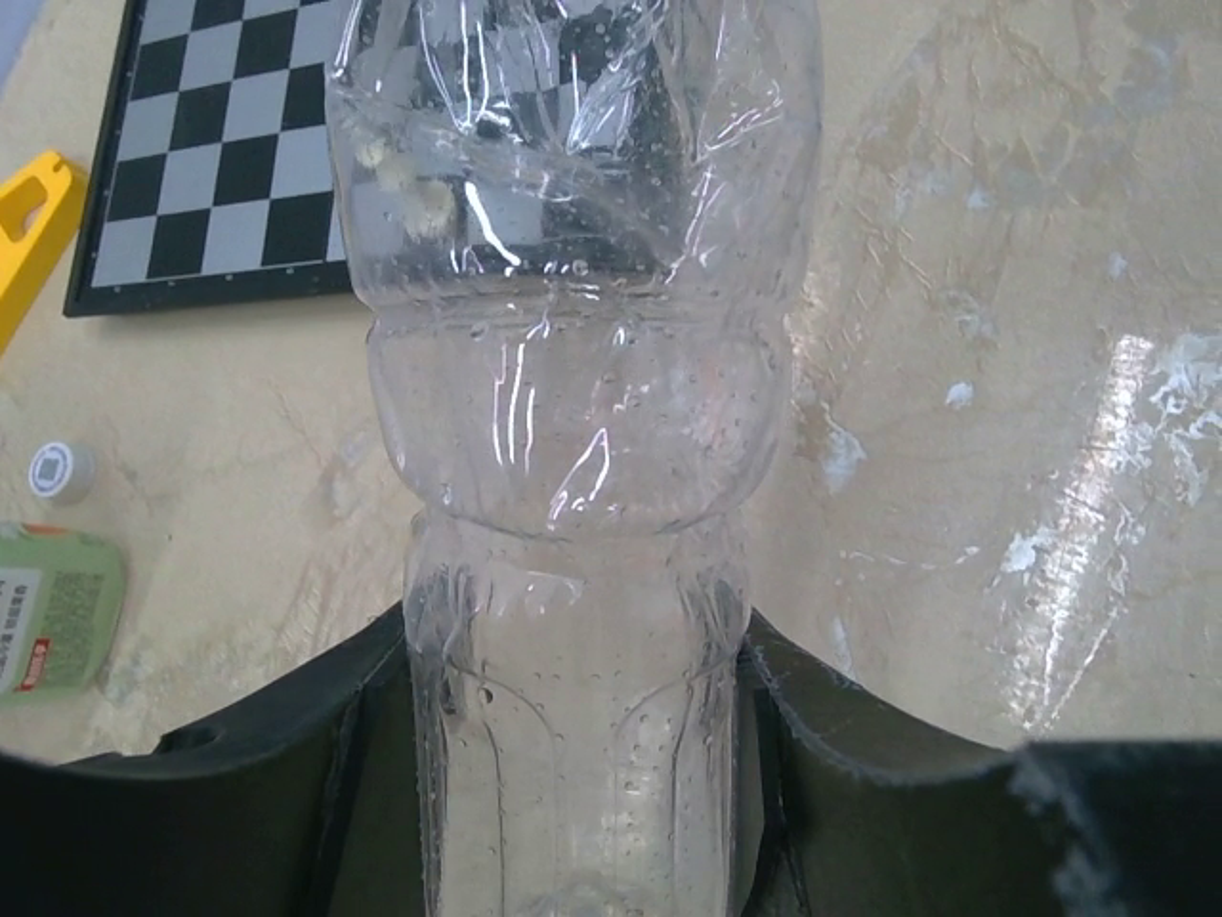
[request] Camera distance of the chessboard, in inches? Roughly is fine. Just the number.
[reply] 14
[request] Is the white cap's width under 0.5 inches?
[reply] no
[request] Work out how far the white cap is from the camera's viewpoint. Give it in inches. Roughly is fine. Just the number.
[reply] 15
